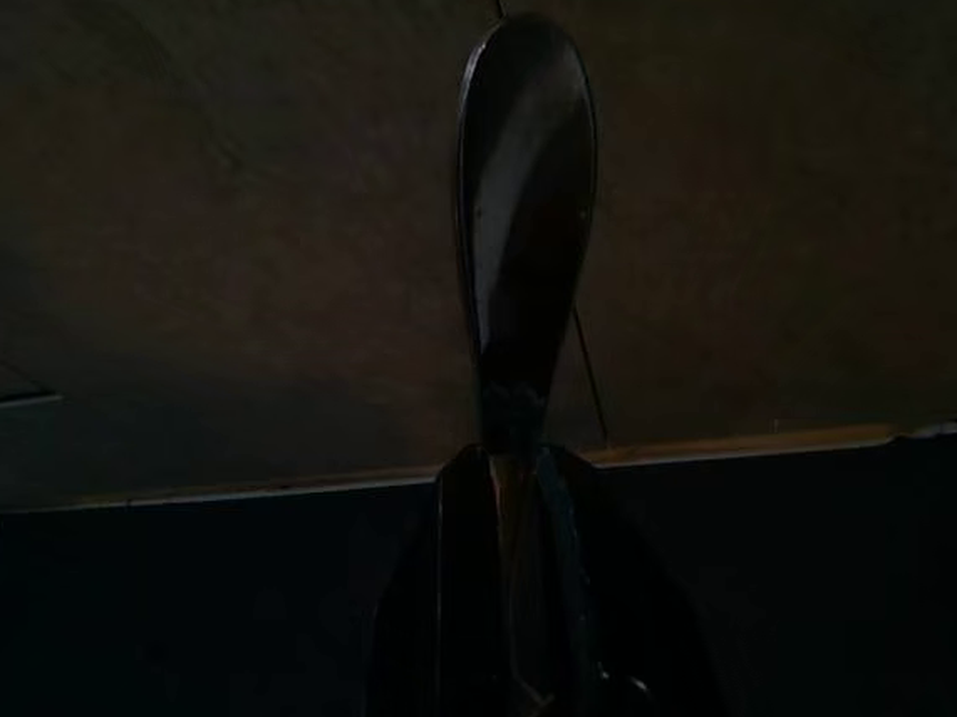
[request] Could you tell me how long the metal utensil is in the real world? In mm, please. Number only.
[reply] 65
